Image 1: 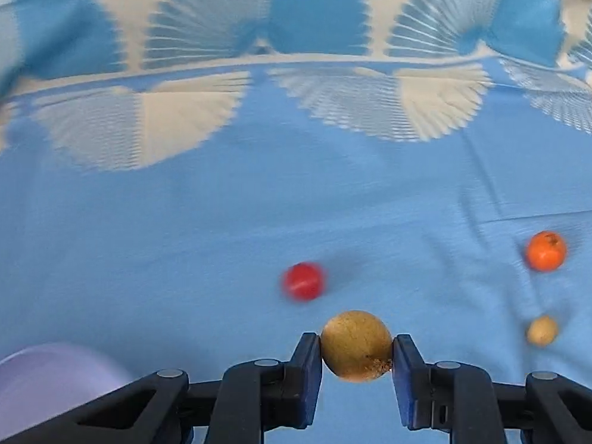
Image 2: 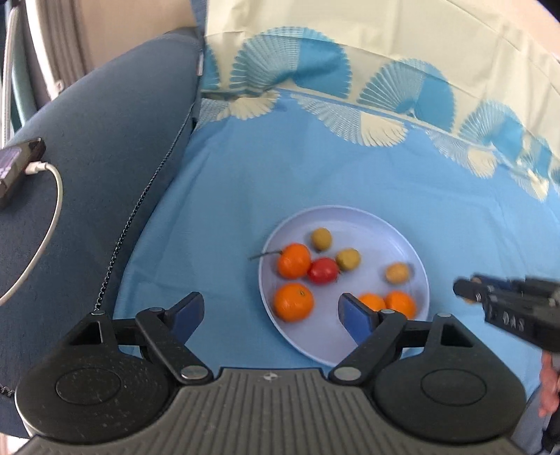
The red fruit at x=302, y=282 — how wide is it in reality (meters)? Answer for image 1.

About 0.035m.

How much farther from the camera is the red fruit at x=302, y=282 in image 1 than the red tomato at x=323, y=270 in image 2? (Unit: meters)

0.076m.

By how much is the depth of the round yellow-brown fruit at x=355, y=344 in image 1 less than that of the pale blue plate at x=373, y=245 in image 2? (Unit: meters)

0.173m.

